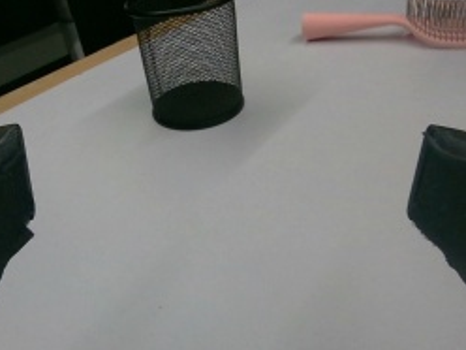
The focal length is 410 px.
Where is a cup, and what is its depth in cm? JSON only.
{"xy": [181, 12], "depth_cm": 28.9}
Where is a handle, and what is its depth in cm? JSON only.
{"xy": [324, 25], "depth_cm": 46.6}
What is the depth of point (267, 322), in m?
0.187
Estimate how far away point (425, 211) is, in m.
0.085
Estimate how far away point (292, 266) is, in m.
0.213
